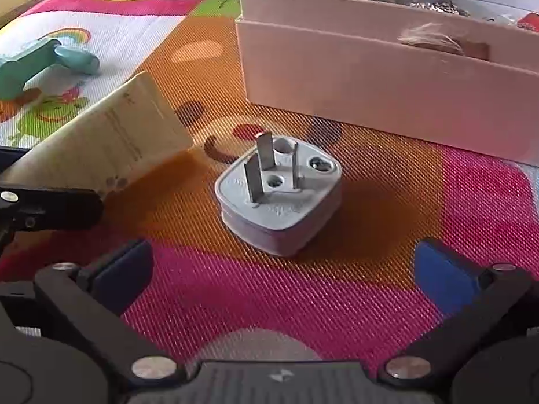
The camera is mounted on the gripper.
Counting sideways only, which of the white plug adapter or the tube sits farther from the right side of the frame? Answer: The tube
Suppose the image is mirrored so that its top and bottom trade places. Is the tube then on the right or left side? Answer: Left
